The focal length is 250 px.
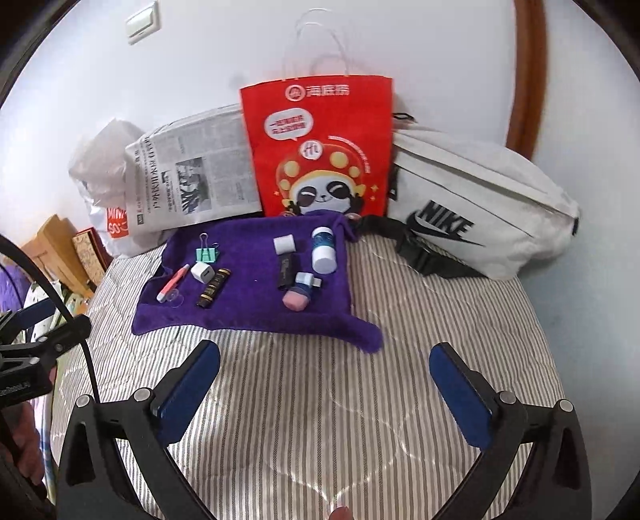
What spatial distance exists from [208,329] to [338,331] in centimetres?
18.9

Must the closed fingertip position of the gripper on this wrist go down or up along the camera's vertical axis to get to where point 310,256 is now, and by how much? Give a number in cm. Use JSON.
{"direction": "up", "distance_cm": 6.2}

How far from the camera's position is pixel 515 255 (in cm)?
29.2

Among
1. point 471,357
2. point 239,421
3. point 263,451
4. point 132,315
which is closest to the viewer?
point 263,451

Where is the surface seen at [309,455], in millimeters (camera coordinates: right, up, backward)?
(-17, -197, -210)

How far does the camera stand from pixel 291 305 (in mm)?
329

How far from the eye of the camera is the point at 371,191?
1.342 ft

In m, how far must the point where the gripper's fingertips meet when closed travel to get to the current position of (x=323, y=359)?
0.176

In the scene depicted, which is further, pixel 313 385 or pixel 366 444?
pixel 313 385

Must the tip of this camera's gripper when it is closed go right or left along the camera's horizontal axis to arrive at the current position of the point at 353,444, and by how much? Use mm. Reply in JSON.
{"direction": "right", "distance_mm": 29}

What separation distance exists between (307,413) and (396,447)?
10.9 centimetres

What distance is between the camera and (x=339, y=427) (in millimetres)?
232

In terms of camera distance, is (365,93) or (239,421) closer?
(239,421)

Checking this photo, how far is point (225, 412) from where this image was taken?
0.805ft

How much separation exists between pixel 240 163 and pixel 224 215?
0.106 metres

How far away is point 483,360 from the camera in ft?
0.865

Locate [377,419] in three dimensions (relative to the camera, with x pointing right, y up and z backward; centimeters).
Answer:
(5.9, -16.5, -23.5)

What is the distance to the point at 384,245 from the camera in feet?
1.392

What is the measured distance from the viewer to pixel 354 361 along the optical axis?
0.286 m

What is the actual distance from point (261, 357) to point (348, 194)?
11.70 inches

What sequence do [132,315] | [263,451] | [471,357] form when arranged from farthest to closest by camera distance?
[132,315] → [471,357] → [263,451]

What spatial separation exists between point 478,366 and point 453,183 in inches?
10.25

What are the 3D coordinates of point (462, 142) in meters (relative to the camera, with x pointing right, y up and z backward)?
(0.205, 0.192, -0.287)

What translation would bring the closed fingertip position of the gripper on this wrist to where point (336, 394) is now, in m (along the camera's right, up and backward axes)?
(0.012, -0.106, -0.130)

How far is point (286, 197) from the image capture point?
1.371ft

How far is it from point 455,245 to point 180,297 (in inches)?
18.28
